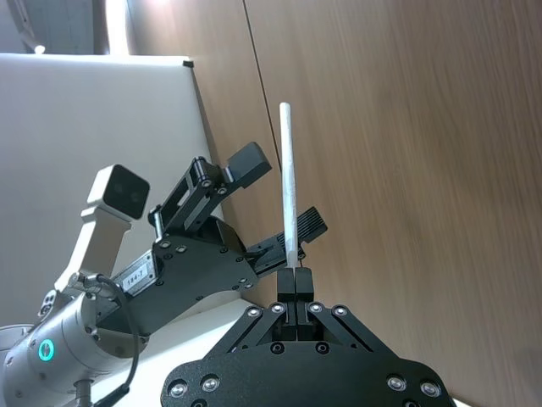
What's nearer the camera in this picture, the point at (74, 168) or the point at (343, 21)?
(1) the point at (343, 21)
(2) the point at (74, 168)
(1)
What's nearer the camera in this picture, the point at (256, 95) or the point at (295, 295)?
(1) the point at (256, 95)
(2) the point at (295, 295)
(2)
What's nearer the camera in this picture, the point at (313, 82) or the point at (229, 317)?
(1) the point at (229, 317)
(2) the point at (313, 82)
(2)
